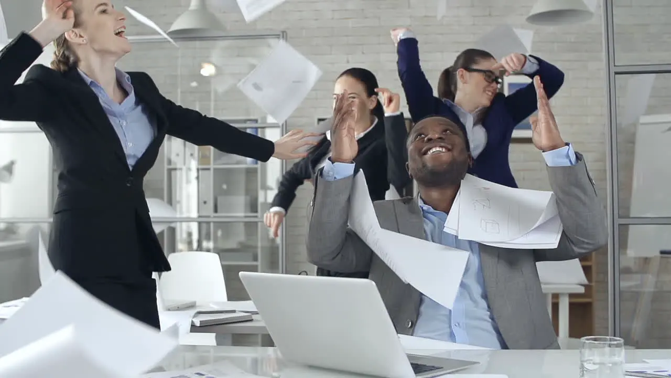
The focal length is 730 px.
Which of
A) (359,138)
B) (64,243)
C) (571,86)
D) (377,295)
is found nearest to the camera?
(377,295)

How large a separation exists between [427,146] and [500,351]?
0.79 m

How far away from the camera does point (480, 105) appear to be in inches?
101

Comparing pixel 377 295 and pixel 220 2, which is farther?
pixel 220 2

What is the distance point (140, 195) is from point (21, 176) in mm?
3638

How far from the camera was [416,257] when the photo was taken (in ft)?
5.74

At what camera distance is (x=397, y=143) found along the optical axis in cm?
257

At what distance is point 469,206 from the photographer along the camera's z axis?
6.27ft

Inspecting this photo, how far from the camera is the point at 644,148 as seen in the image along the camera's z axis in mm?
2848

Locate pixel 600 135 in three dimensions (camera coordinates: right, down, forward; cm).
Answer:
(218, -44, 598)

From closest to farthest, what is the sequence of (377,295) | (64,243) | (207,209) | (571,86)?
1. (377,295)
2. (64,243)
3. (207,209)
4. (571,86)

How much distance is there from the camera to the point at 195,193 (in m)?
4.94

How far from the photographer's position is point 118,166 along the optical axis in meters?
1.74

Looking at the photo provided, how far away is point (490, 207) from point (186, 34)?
295cm

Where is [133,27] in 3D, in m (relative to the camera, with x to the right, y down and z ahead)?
(-1.74, -1.40, 6.26)

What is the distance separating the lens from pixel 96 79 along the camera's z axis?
1.85 metres

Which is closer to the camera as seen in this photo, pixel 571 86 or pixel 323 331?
pixel 323 331

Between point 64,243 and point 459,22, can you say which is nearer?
point 64,243

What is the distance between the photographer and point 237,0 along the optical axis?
2.58 meters

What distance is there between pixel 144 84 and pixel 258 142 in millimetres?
377

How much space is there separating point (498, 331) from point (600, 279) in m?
4.30

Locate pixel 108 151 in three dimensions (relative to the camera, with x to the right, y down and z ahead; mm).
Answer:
(-540, -88, 1728)

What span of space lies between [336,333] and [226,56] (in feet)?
15.3
